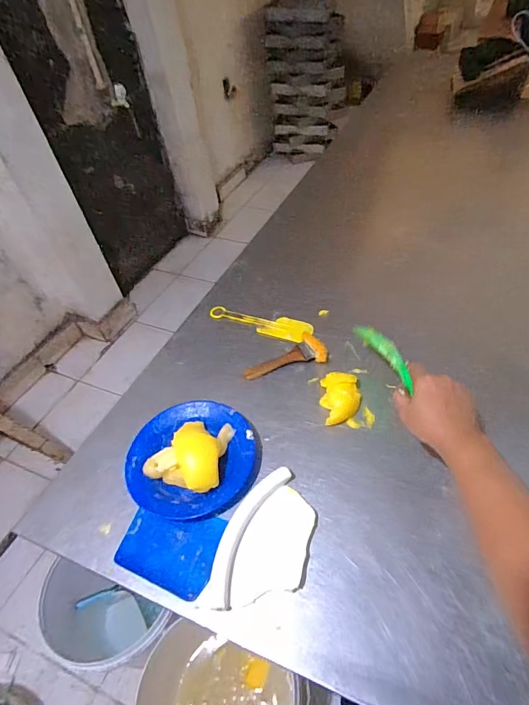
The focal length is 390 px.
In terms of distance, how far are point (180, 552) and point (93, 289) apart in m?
1.743

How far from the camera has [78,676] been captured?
1130mm

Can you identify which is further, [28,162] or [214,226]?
[214,226]

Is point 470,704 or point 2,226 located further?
point 2,226

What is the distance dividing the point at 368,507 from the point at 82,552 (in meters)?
0.341

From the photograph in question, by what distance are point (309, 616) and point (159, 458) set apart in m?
0.254

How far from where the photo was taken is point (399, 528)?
0.454 m

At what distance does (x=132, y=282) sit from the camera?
7.078ft

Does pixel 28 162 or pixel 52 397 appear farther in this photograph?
pixel 52 397

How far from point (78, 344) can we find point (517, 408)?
190.1 centimetres

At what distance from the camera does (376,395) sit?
0.582 metres

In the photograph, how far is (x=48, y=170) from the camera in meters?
1.584

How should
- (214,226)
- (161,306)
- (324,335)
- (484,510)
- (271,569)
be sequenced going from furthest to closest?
1. (214,226)
2. (161,306)
3. (324,335)
4. (271,569)
5. (484,510)

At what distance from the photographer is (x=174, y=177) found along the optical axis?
2286mm

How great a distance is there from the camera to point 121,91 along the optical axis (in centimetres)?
172.6

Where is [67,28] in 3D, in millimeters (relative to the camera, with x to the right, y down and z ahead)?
(-752, -1259, 1611)

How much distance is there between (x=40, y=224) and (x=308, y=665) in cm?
178.0

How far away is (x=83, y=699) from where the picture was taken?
1.113 meters

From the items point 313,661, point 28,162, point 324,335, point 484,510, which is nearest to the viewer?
point 484,510

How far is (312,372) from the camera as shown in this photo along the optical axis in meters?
0.622

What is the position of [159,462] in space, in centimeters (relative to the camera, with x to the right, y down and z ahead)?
(-13.0, 14.0, 51.4)

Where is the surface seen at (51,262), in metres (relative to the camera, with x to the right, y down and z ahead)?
(-0.895, -0.383, 1.770)

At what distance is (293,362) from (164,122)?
1984 mm
